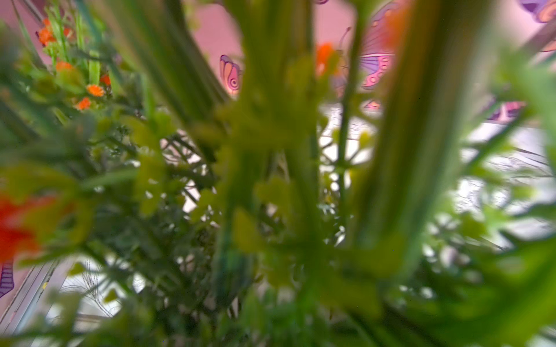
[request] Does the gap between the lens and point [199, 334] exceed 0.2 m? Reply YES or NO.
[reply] NO
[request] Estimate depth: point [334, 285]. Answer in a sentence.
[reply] The depth is 0.063 m.
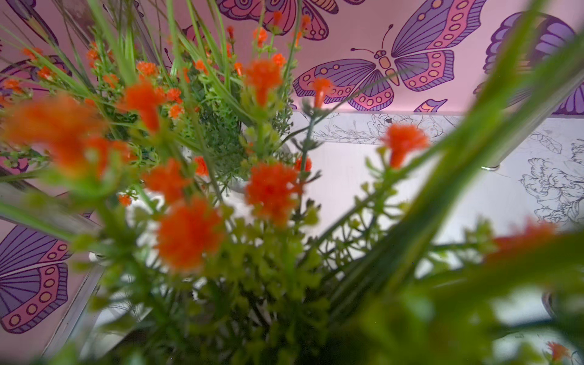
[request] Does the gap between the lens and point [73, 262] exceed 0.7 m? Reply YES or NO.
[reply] NO
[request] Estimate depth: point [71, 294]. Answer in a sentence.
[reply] The depth is 0.303 m.
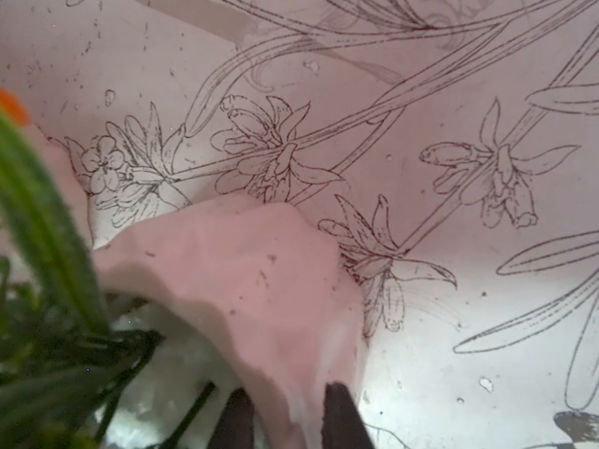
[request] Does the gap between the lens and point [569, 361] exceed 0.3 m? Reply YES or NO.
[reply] NO
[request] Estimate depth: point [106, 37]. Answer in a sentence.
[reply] The depth is 0.178 m.
